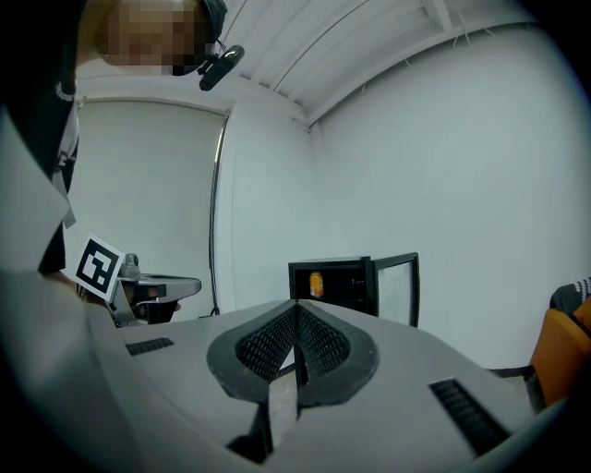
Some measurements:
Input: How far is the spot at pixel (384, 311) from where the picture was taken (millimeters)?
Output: 456 millimeters
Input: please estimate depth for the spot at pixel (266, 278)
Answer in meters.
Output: 1.014 meters
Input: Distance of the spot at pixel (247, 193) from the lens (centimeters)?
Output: 102.7 centimeters
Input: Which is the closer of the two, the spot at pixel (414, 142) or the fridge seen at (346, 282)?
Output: The fridge seen at (346, 282)
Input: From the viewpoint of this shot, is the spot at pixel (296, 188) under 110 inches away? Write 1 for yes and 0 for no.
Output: 1
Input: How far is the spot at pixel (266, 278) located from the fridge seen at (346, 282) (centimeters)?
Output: 62.4 centimeters
